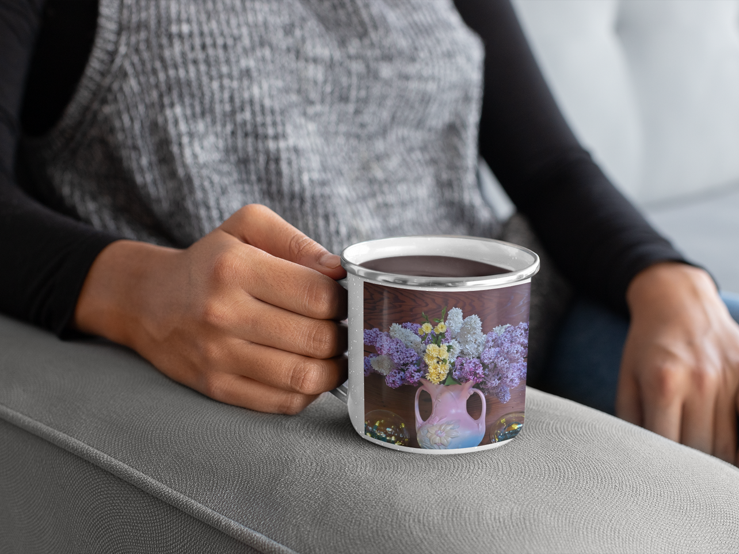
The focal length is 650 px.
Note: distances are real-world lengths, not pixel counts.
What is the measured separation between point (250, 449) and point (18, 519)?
206mm

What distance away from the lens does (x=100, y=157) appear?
27.8 inches

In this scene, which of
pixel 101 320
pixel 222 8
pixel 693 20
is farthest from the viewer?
pixel 693 20

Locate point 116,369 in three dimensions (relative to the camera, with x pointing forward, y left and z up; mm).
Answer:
(521, 201, -74)

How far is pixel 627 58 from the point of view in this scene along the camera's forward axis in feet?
4.17

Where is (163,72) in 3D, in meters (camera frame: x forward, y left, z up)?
(0.65, 0.21, 0.21)

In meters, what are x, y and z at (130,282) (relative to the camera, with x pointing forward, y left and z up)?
(0.53, 0.19, 0.00)

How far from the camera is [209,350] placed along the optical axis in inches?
18.3

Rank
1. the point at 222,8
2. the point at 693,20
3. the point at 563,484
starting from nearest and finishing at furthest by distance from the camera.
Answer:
the point at 563,484
the point at 222,8
the point at 693,20

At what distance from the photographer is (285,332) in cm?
44

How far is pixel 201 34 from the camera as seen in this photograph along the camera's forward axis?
26.2 inches

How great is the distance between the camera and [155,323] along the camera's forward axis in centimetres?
50

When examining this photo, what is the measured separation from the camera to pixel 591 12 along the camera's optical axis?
47.3 inches

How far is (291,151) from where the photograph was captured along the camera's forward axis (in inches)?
27.9

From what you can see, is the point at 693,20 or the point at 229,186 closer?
the point at 229,186

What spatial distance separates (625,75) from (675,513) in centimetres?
109

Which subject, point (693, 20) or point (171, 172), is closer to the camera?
point (171, 172)

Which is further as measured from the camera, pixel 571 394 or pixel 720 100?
pixel 720 100

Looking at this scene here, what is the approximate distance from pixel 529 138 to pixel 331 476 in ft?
2.12

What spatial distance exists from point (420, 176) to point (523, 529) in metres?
0.59

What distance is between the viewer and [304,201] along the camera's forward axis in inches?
28.6

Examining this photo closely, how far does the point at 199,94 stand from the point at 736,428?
61 cm

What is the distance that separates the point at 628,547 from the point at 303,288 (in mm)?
245
